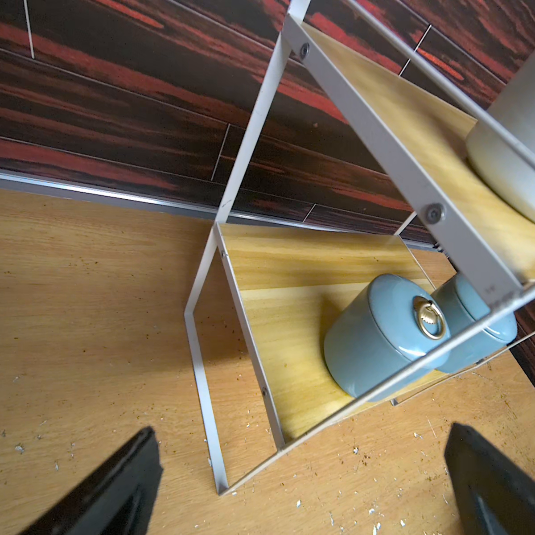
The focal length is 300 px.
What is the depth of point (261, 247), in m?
0.31
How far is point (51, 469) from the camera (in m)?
0.26
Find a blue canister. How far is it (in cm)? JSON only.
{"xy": [391, 326], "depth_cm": 20.4}
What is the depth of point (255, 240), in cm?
31.2
